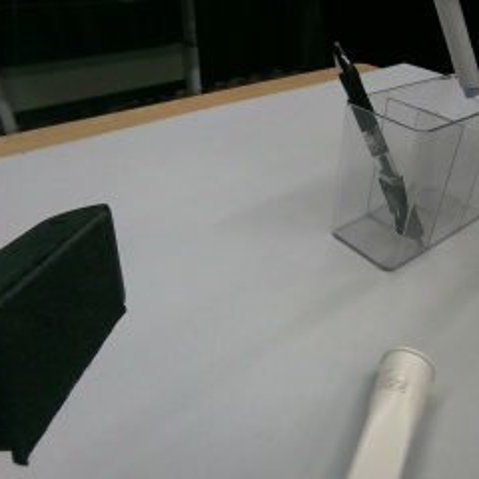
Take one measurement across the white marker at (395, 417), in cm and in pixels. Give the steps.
True span ≈ 2.1 cm
Endpoints: (368, 409), (416, 424)
Span in pixels = √((416 - 368)² + (424 - 409)²) = 50 px
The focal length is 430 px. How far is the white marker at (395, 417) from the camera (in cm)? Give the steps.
Depth = focal length · true span / span in pixels = 430 · 2.1 / 50 = 18.1 cm
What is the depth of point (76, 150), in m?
0.420
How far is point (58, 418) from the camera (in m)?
0.200
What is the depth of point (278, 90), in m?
0.650
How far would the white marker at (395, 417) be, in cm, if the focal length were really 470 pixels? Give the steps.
Depth = focal length · true span / span in pixels = 470 · 2.1 / 50 = 19.7 cm
